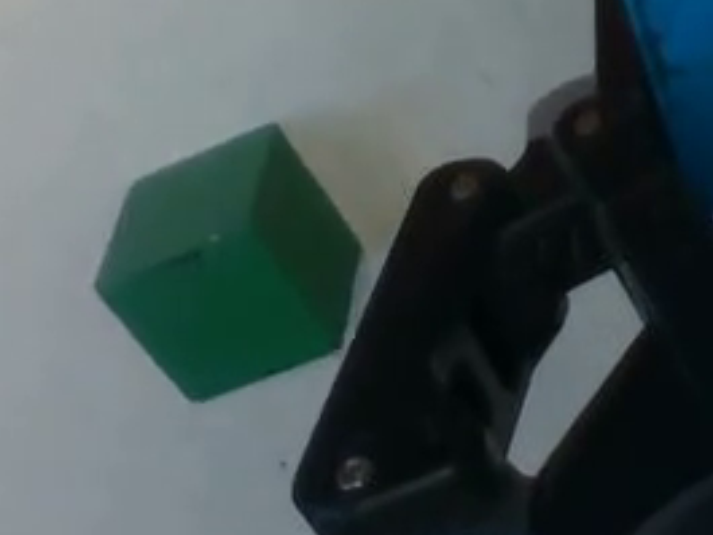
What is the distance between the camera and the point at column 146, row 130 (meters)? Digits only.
0.481
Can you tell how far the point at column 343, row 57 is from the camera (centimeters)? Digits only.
45.8
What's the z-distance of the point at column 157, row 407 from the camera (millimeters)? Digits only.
549
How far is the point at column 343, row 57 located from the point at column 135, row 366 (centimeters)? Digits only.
13.8
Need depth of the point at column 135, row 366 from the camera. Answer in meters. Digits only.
0.539
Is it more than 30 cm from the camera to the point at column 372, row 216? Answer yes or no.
yes
